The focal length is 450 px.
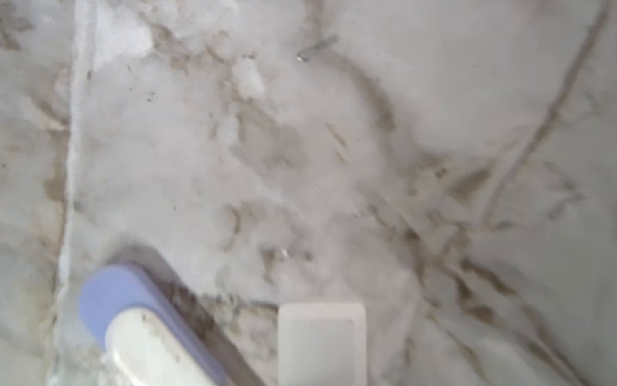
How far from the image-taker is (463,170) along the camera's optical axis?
12.0cm

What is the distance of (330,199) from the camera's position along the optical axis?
0.122 m

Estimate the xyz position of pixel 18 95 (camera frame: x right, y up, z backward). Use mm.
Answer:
(-79, 25, -127)

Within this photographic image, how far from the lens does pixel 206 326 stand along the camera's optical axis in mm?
124

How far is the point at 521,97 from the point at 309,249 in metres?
0.069

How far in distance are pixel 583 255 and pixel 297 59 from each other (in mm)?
91

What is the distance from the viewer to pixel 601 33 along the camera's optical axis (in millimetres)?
118

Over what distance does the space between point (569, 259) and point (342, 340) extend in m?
0.069

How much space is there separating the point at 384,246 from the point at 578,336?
56 millimetres

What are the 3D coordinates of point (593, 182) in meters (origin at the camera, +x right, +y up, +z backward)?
(0.077, 0.003, -0.119)

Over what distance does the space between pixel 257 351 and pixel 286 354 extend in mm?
33

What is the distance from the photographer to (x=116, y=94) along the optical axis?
0.126 metres

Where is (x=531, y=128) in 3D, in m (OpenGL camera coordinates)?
(0.060, 0.016, -0.119)

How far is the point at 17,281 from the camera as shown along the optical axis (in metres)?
0.127

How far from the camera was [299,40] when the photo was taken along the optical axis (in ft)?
0.403

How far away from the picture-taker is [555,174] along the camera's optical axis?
0.391ft

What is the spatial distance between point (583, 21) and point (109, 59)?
0.425ft

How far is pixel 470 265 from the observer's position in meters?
0.120
